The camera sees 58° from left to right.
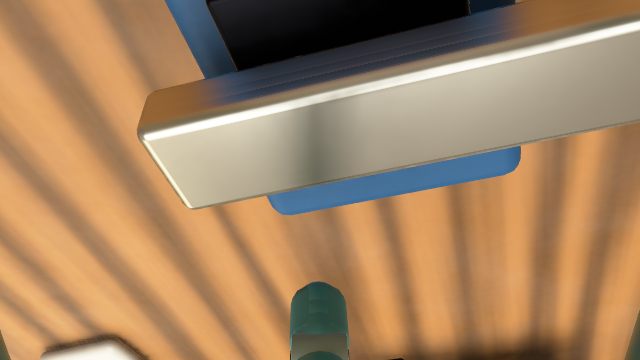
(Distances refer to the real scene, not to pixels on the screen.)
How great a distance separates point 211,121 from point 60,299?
272 millimetres

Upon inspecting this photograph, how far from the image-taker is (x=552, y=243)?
13.02 inches

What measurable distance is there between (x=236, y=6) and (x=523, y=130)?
8.4cm

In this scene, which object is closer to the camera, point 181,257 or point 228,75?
point 228,75

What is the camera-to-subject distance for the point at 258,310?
1.248 feet

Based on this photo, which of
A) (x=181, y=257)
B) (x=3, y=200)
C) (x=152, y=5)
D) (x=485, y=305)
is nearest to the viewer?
(x=152, y=5)

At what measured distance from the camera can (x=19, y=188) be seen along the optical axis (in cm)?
29.2

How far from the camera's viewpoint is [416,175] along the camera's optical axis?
0.709 ft

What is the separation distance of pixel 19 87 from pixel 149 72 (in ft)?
0.188

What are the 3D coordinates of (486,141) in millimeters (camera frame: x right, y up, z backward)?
(45, 10, -157)

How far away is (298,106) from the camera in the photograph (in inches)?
5.83

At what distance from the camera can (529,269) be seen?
349 millimetres

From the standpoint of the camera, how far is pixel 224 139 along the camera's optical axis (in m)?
0.156

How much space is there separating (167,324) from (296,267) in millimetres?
111

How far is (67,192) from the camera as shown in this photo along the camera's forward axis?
0.968ft

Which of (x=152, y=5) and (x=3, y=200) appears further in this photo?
(x=3, y=200)

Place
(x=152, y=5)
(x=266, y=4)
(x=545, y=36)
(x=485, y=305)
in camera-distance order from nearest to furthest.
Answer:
(x=545, y=36) → (x=266, y=4) → (x=152, y=5) → (x=485, y=305)

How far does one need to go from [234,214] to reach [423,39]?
18.6cm

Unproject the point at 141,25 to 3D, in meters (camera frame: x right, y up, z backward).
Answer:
(-0.070, 0.060, -0.225)

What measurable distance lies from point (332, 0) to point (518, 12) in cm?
4.8

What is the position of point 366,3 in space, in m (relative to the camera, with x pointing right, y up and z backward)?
(0.013, 0.048, -0.158)

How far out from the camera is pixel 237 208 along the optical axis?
12.03 inches

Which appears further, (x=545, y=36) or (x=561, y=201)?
(x=561, y=201)
